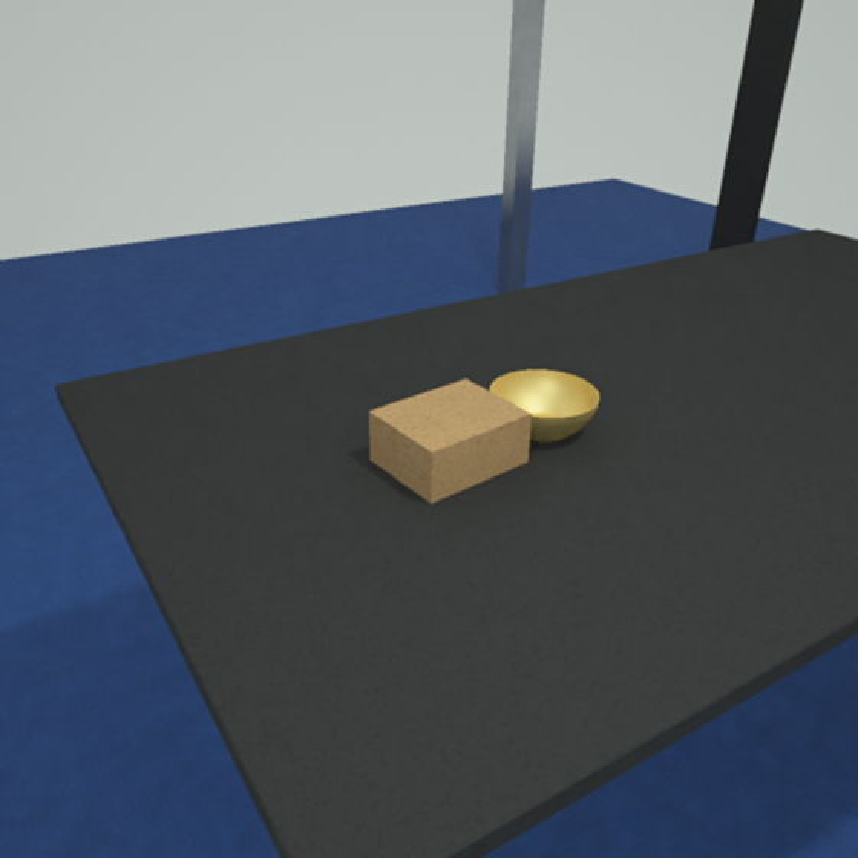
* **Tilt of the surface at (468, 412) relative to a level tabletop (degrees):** 0
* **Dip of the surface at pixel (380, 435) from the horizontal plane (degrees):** 90
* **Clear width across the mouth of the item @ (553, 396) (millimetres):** 155
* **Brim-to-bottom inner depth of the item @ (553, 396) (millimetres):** 56
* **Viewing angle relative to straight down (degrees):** 61
